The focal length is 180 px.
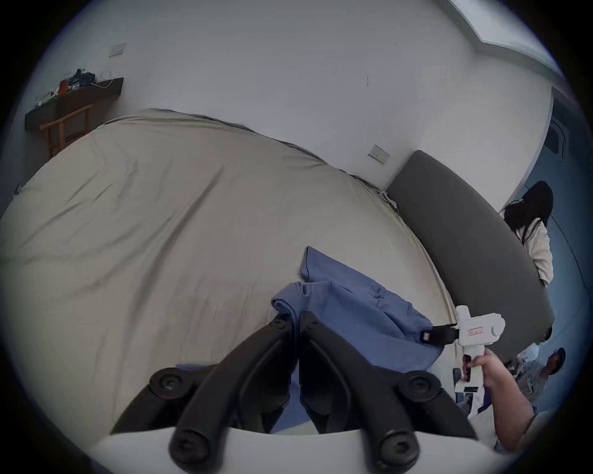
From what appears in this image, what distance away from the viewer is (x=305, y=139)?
1.05 meters

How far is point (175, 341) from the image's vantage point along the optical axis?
18.2 cm

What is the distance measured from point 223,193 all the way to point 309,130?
0.85m

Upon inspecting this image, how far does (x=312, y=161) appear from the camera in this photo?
102.0cm

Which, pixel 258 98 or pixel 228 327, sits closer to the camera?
pixel 228 327

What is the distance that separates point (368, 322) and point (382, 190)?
136.2 centimetres

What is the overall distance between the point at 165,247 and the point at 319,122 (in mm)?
1109

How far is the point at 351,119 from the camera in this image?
3.148ft

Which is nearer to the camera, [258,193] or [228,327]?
[228,327]

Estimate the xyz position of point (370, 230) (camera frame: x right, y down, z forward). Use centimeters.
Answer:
(31.3, -2.9, 70.4)

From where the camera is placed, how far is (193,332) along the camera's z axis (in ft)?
0.67

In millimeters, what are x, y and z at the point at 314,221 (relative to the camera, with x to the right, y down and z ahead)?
(55, -52, 550)

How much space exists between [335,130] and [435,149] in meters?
0.82

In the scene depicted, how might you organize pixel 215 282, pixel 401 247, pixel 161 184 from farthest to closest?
pixel 401 247 → pixel 161 184 → pixel 215 282

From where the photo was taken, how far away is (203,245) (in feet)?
1.03

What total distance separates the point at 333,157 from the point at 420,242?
0.84 metres

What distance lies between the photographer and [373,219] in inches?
32.06

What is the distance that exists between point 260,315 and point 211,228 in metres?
0.21

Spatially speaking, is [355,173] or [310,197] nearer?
[310,197]

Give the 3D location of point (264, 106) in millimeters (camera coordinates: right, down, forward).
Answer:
(-194, -797, 866)

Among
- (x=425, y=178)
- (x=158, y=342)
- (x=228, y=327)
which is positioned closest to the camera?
(x=158, y=342)

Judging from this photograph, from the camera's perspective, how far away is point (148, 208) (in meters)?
0.29

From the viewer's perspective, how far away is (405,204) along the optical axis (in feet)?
3.69
